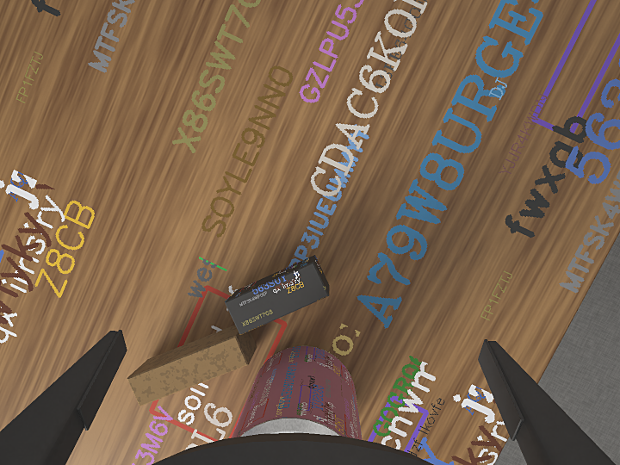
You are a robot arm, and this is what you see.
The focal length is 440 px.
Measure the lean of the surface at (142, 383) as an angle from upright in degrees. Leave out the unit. 90
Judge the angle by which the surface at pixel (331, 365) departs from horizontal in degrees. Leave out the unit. 90
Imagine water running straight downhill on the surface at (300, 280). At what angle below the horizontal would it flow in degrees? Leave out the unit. 0
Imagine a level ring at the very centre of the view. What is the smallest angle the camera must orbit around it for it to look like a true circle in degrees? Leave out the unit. 5
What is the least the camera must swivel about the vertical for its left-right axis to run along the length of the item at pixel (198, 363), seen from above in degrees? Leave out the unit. 22
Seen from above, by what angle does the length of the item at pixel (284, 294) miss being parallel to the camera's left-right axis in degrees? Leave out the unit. 25
